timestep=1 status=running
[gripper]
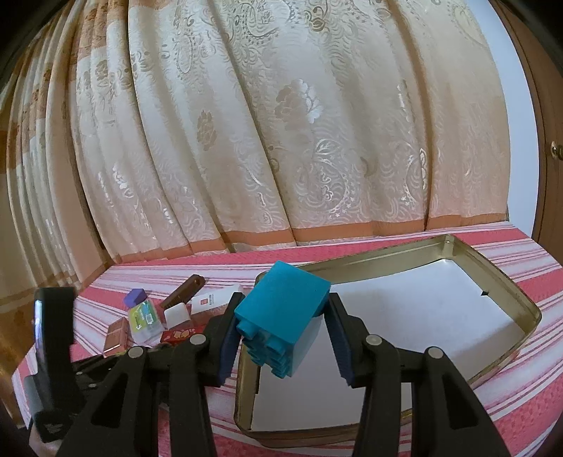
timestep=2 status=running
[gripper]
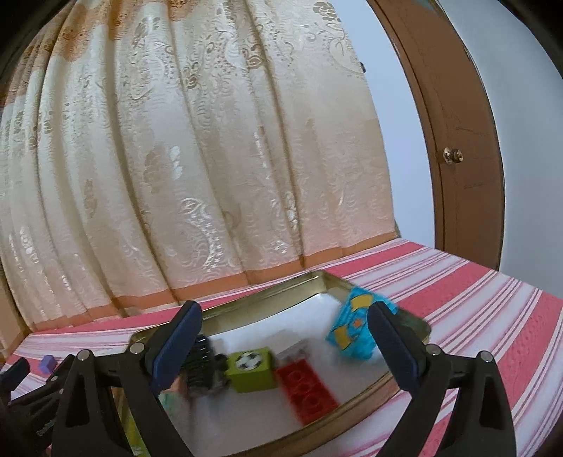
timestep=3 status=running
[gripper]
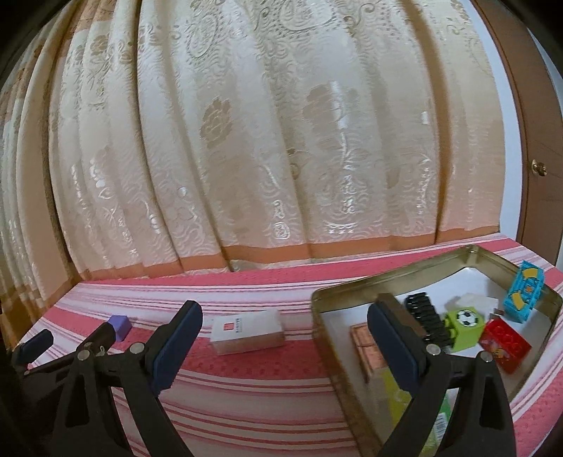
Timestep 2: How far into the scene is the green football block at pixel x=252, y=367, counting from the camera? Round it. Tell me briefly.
About 17 centimeters from the camera.
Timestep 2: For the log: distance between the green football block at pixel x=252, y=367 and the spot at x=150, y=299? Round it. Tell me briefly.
Roughly 31 centimeters in a straight line.
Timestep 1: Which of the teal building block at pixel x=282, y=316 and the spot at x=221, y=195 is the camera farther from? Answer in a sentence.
My answer is the spot at x=221, y=195.
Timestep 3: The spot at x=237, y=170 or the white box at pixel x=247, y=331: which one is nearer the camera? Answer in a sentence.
It looks like the white box at pixel x=247, y=331 is nearer.
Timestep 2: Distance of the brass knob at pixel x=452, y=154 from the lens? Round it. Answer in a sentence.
It's roughly 53 centimeters from the lens.
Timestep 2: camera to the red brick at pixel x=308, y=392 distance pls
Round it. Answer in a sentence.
It's about 14 centimeters away.
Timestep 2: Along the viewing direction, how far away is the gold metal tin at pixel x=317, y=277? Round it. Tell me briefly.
31 centimeters, roughly.
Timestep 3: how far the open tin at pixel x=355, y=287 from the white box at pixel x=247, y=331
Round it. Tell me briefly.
Straight line: 13 centimeters.
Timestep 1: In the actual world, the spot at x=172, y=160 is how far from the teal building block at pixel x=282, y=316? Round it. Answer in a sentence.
They're about 40 centimeters apart.
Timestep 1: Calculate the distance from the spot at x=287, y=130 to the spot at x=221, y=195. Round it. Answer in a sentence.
The distance is about 19 centimeters.
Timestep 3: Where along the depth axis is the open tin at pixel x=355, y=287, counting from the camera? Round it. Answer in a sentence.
The camera is 23 centimeters from the open tin at pixel x=355, y=287.
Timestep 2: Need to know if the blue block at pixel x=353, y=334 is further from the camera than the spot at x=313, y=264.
Nope
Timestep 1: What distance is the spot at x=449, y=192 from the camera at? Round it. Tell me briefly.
About 31 centimeters.
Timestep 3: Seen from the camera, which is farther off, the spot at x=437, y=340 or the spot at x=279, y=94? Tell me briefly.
Probably the spot at x=279, y=94.
